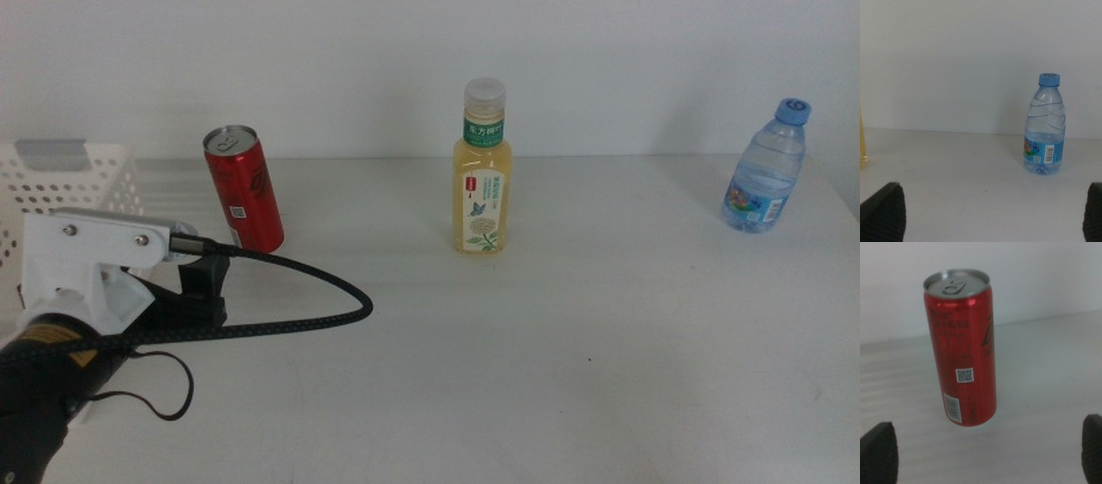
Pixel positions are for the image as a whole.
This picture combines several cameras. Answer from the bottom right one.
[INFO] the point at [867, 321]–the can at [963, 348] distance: 0.265 metres.
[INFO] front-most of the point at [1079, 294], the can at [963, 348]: The can at [963, 348].
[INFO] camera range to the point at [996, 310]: 0.468 metres.
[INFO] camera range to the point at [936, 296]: 0.214 metres.
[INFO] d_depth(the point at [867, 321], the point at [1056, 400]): 0.109 metres.
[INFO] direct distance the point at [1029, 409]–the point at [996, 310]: 0.191 metres.
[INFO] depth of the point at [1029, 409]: 0.331 metres.
